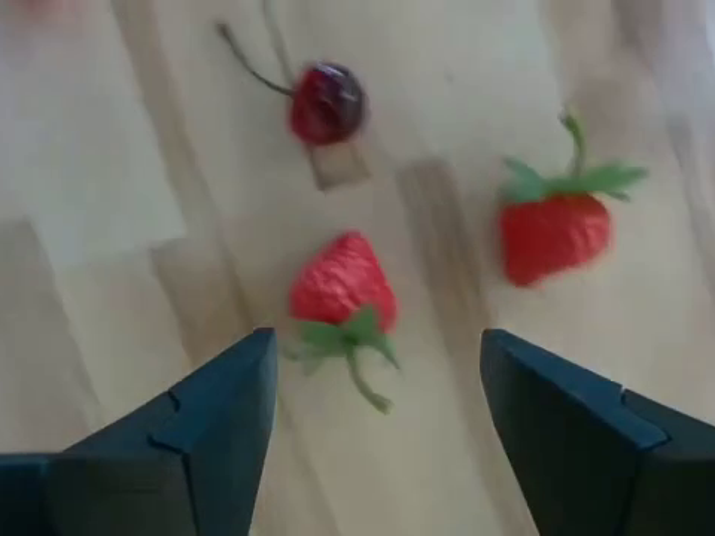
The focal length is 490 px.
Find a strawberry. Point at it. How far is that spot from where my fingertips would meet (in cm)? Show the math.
Where the fingertips would meet: at (394, 350), depth ≈ 10.9 cm
Strawberry: at (554, 218), depth ≈ 14.2 cm
Ahead = object depth - fingertip depth = 14.2 - 10.9 = 3.3 cm
Right of the fingertips ≈ 5.0 cm
Down from the fingertips ≈ -3.3 cm
Total distance = √(ahead² + right² + down²) = √(3.3² + 5.0² + (-3.3)²) = 6.8 cm
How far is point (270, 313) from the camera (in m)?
0.159
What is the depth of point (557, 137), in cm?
16.5
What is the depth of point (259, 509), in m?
0.163
